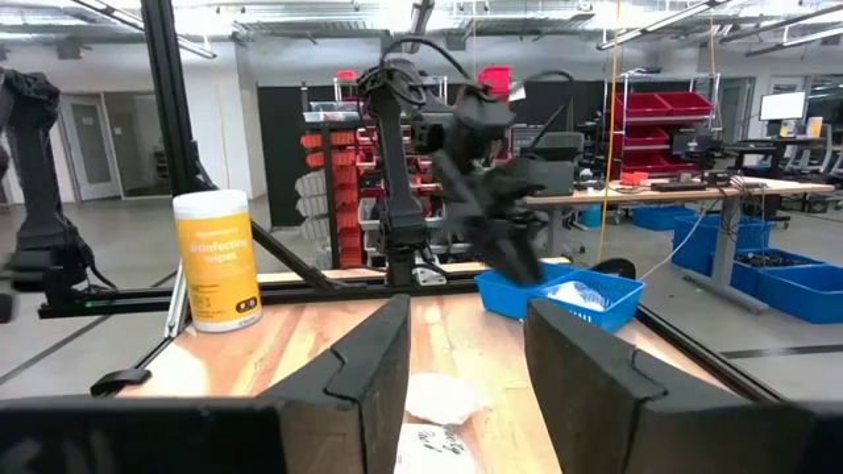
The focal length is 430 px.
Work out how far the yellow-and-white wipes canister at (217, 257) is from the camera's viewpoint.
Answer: ~25.2 inches
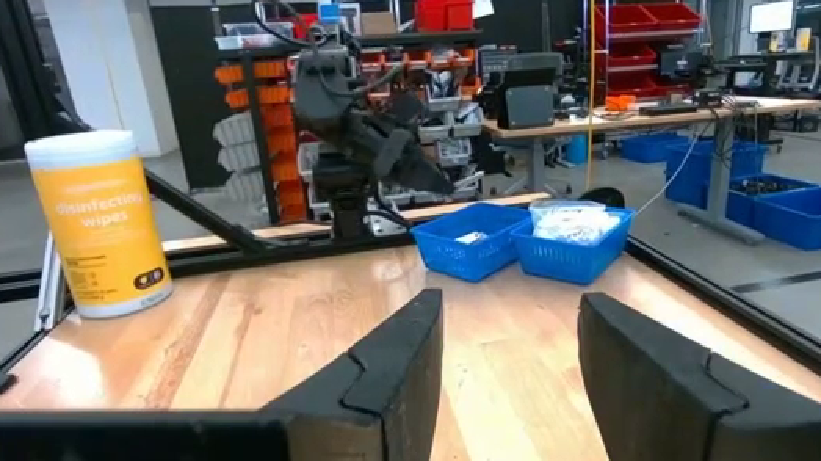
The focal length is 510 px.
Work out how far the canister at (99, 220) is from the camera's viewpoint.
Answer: ~22.5 inches
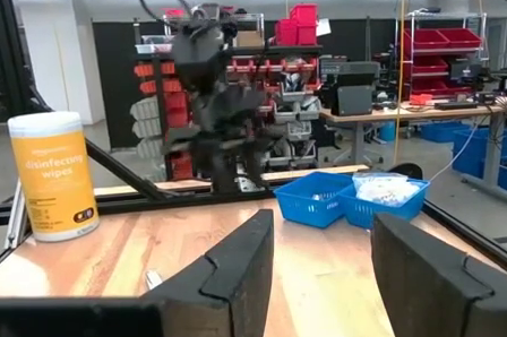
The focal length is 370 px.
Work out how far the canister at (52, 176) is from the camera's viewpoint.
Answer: ~23.6 inches
